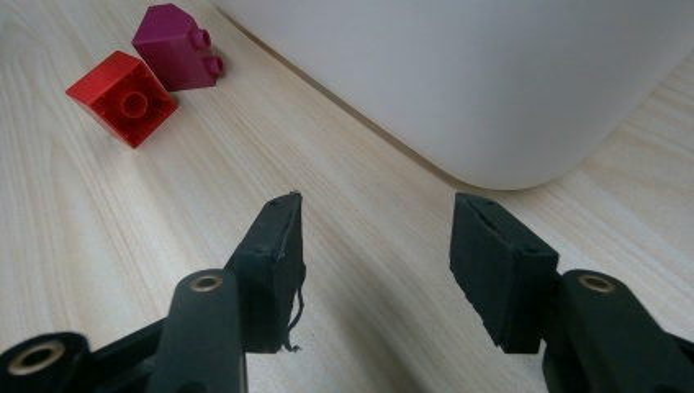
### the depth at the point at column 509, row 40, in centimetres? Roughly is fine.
around 8 cm

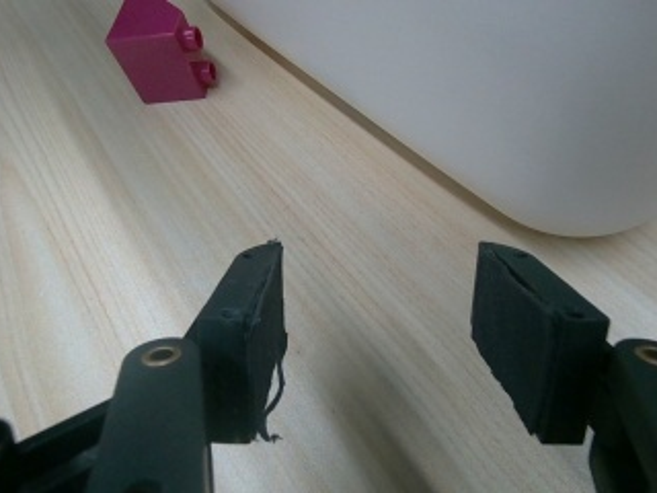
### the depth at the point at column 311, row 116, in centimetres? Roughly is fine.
around 18 cm

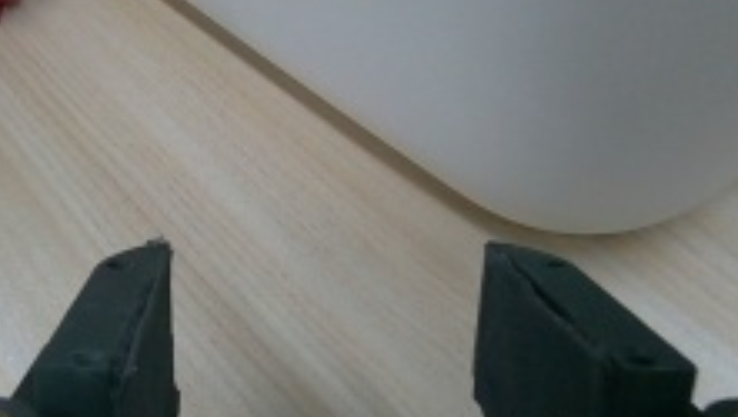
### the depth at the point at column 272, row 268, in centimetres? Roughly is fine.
around 14 cm

